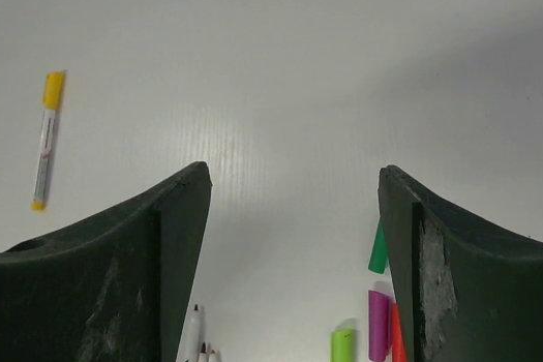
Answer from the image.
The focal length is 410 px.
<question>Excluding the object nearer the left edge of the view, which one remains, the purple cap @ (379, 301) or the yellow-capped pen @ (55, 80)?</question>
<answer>The purple cap.</answer>
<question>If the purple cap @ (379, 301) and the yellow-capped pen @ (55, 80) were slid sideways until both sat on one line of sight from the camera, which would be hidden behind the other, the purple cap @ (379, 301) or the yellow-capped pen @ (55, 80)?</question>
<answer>The yellow-capped pen.</answer>
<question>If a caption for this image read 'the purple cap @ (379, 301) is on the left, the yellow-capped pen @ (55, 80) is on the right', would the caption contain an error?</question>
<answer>Yes.</answer>
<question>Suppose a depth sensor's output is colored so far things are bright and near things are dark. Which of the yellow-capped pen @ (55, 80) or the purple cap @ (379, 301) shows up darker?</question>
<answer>The purple cap.</answer>
